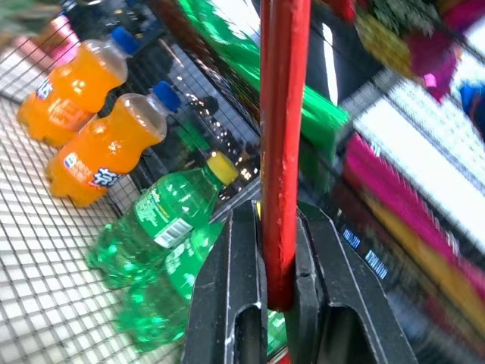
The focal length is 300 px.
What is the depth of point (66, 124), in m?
0.336
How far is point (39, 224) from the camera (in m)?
0.260
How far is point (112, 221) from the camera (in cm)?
35.5
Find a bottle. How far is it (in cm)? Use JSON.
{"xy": [68, 98], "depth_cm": 32.5}
